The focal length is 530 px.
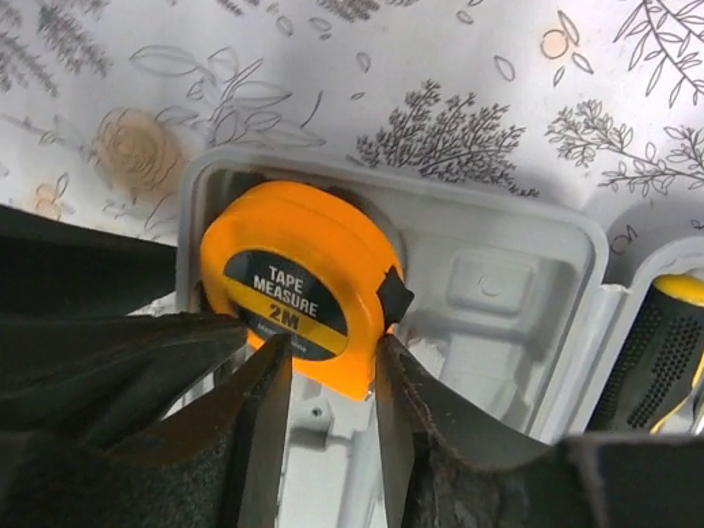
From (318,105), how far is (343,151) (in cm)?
1.6

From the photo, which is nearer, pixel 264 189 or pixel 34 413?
pixel 34 413

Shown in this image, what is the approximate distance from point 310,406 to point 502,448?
12.5cm

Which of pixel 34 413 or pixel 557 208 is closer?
pixel 34 413

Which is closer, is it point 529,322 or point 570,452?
point 570,452

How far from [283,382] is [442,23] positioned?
0.349 ft

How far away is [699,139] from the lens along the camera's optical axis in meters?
0.155

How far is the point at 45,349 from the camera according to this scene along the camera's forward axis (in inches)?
3.95

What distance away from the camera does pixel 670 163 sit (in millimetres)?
158

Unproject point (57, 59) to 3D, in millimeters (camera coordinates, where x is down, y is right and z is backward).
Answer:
(-64, -92, -163)

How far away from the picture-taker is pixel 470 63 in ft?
0.502

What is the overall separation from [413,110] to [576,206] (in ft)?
0.191

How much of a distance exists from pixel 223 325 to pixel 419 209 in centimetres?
6.7

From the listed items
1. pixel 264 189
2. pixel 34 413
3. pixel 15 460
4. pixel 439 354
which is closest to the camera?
pixel 15 460

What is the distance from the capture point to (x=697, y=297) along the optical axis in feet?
0.495

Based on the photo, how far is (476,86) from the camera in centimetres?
15.5

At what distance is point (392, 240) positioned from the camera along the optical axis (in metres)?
0.167

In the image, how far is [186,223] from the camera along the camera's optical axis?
6.25 inches

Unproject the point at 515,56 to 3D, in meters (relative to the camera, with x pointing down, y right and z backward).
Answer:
(-0.058, 0.046, -0.151)

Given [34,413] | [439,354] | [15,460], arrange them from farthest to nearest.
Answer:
[439,354]
[34,413]
[15,460]

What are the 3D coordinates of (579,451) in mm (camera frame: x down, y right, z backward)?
(12, 14, -33)

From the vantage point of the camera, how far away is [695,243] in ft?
0.507

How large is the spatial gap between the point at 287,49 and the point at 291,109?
17 millimetres
